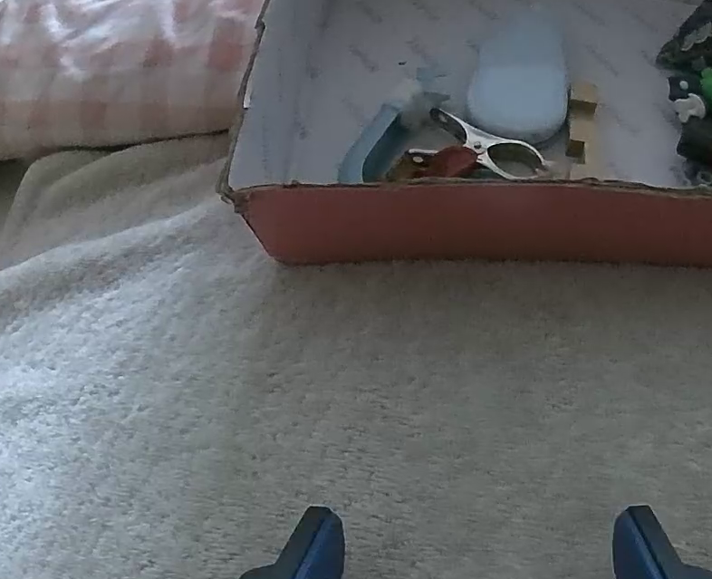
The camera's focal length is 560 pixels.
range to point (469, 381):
16 cm
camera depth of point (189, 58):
26 cm
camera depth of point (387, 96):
23 cm
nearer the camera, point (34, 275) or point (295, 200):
point (295, 200)
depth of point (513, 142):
19 cm
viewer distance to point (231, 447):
15 cm
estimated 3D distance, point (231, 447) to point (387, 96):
15 cm
